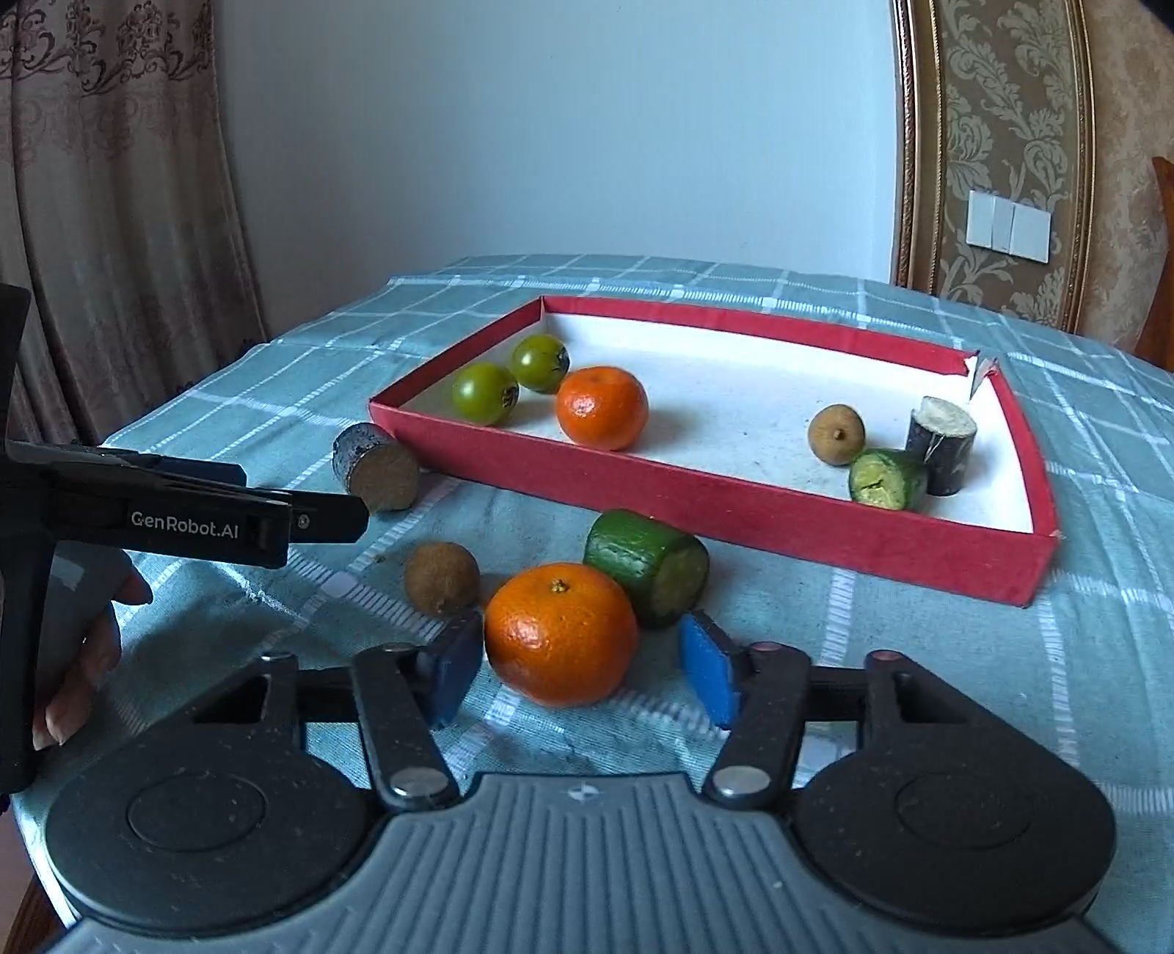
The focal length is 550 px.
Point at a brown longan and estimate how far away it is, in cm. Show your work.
Location: (441, 577)
Edges: (402, 579), (480, 579)
Size in pixels = 480 - 402 = 78 px
Actual size ≈ 2.7 cm
Distance = focal length * actual size / size in pixels = 550 * 2.7 / 78 = 19.0 cm
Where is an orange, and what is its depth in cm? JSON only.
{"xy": [562, 632], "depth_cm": 13.9}
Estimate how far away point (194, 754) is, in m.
0.05
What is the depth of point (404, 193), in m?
0.86
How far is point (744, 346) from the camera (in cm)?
34.3
